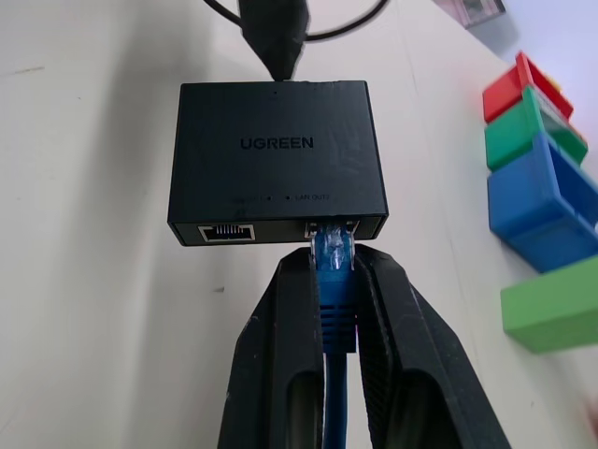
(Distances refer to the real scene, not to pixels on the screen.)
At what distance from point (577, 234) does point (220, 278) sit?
1.161 feet

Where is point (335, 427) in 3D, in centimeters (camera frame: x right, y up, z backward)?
(0.9, -4.5, -8.1)

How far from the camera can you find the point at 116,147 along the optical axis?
0.686 feet

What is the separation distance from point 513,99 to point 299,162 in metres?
0.506

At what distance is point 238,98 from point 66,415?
14.2 centimetres

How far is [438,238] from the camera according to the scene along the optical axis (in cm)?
34.4

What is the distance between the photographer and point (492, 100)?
1.733ft

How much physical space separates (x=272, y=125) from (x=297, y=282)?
51mm

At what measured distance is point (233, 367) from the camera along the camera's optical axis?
63mm

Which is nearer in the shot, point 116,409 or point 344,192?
point 344,192

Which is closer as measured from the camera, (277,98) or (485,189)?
(277,98)

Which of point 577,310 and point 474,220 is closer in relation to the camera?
point 577,310

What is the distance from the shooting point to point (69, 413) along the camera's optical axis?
14.7 cm

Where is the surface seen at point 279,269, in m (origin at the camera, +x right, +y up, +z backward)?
(-0.003, -0.011, -0.088)

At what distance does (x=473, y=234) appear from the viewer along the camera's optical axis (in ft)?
1.250

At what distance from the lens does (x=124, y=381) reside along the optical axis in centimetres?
16.3

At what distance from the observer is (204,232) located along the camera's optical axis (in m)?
0.100
